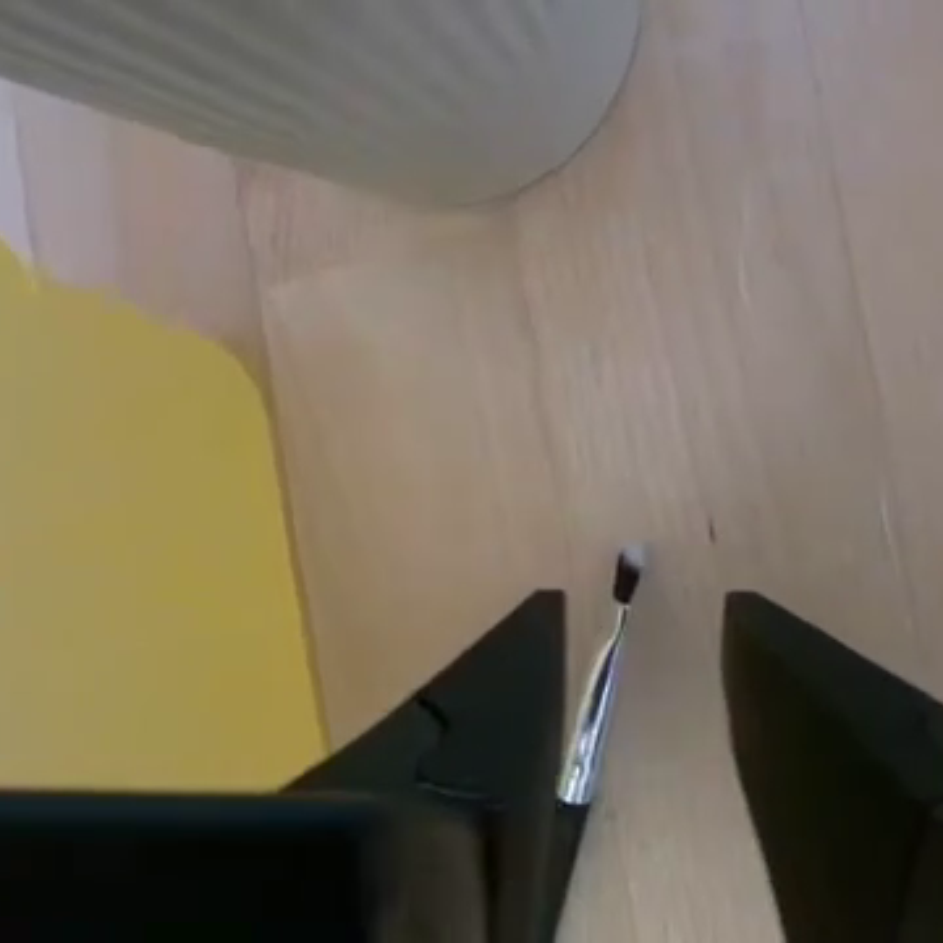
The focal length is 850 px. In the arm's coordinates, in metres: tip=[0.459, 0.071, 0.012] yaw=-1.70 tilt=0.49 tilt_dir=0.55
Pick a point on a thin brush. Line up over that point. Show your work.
Thin brush: at (603, 687)
Going straight down, the gripper lands at: (665, 614)
Offset right in the picture ≈ -0.009 m
Offset up in the picture ≈ -0.011 m
Picture right, in the arm's axes = (cos(yaw), sin(yaw)) = (cos(-1.70), sin(-1.70)) = (-0.129, -0.992)
Picture up, in the arm's axes = (-sin(yaw), cos(yaw)) = (0.992, -0.129)
Move = offset right × picture right + offset up × picture up = -0.009 × (-0.129, -0.992) + (-0.011) × (0.992, -0.129) = (-0.010, 0.010) m
New position = tip + move = (0.459, 0.071) + (-0.010, 0.010) = (0.449, 0.081) m
Length of the move = √((-0.010)² + 0.010²) = 0.014 m
Already lined up (within 0.02 m)? 0.014 < 0.02, so yes
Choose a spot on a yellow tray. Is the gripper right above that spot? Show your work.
Yellow tray: at (35, 525)
Going straight down, the gripper lands at: (665, 614)
Offset right in the picture ≈ -0.054 m
Offset up in the picture ≈ 0.014 m
Picture right, in the arm's axes = (cos(yaw), sin(yaw)) = (cos(-1.70), sin(-1.70)) = (-0.129, -0.992)
Picture up, in the arm's axes = (-sin(yaw), cos(yaw)) = (0.992, -0.129)
Move = offset right × picture right + offset up × picture up = -0.054 × (-0.129, -0.992) + 0.014 × (0.992, -0.129) = (0.021, 0.052) m
New position = tip + move = (0.459, 0.071) + (0.021, 0.052) = (0.480, 0.123) m
Length of the move = √(0.021² + 0.052²) = 0.056 m
Lined up (within 0.02 m)? 0.056 ≥ 0.02, so no
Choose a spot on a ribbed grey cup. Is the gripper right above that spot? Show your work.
Ribbed grey cup: at (297, 77)
Going straight down, the gripper lands at: (665, 614)
Offset right in the picture ≈ -0.018 m
Offset up in the picture ≈ 0.053 m
Picture right, in the arm's axes = (cos(yaw), sin(yaw)) = (cos(-1.70), sin(-1.70)) = (-0.129, -0.992)
Picture up, in the arm's axes = (-sin(yaw), cos(yaw)) = (0.992, -0.129)
Move = offset right × picture right + offset up × picture up = -0.018 × (-0.129, -0.992) + 0.053 × (0.992, -0.129) = (0.055, 0.011) m
New position = tip + move = (0.459, 0.071) + (0.055, 0.011) = (0.514, 0.082) m
Length of the move = √(0.055² + 0.011²) = 0.056 m
Lined up (within 0.02 m)? 0.056 ≥ 0.02, so no
